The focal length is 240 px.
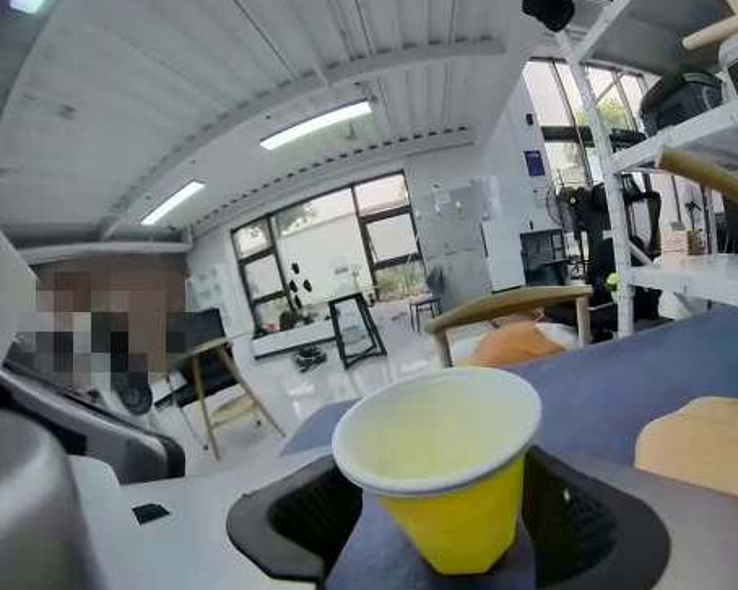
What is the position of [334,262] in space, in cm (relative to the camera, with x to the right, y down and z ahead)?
(-60.5, -56.0, 438.0)

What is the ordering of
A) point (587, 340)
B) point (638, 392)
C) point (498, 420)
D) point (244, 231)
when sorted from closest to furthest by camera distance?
1. point (498, 420)
2. point (638, 392)
3. point (587, 340)
4. point (244, 231)

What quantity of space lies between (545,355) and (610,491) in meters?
1.02

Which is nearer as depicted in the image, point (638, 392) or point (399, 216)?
point (638, 392)

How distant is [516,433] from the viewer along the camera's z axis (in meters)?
0.07

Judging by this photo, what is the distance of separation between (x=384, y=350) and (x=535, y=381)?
2520 millimetres

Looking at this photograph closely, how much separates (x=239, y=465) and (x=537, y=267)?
159.21 inches

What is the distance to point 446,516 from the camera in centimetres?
6.1

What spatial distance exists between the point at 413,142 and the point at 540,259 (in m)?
2.69

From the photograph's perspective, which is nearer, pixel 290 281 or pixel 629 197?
pixel 629 197

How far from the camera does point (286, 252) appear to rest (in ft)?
15.01

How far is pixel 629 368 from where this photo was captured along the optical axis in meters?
0.13

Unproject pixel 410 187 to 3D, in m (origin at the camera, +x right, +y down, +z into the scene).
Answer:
(0.577, -1.677, 3.706)

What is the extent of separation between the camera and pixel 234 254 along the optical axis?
4.77 m

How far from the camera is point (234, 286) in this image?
4775 mm

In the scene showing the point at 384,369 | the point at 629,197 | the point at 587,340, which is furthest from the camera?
the point at 384,369

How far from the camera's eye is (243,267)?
15.704ft

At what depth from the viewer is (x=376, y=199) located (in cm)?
415.4

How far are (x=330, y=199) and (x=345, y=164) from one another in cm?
65.0

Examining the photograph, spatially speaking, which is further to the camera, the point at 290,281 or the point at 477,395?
the point at 290,281

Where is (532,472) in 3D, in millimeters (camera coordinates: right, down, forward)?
(60, 69, 65)

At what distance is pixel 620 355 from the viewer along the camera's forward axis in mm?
158

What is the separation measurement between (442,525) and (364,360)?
9.069 ft
